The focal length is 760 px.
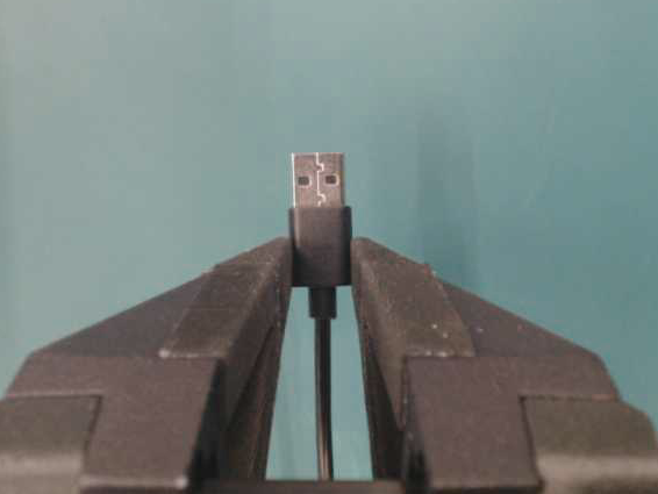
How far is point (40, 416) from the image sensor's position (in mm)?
75

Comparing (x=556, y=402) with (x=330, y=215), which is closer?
(x=556, y=402)

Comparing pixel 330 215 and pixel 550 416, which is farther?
pixel 330 215

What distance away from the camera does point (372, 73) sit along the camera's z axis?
199 mm

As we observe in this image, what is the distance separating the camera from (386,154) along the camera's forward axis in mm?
198

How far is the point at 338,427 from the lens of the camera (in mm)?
198

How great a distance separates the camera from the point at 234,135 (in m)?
0.200

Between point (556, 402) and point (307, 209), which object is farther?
point (307, 209)

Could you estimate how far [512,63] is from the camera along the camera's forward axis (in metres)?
0.197

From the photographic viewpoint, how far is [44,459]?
0.227 ft

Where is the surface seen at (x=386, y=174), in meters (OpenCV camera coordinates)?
(0.015, -0.019, 0.198)

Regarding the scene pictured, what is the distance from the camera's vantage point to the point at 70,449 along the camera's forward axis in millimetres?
71

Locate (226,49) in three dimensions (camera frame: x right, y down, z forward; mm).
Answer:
(-27, -53, 202)

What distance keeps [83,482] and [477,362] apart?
0.044 meters

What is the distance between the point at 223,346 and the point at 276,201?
0.372ft

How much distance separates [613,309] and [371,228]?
66 millimetres

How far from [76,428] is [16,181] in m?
0.142

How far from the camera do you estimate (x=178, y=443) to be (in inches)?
2.85

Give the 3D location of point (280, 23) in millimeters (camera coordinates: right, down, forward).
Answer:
(-13, -60, 203)

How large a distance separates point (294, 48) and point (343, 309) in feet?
0.233
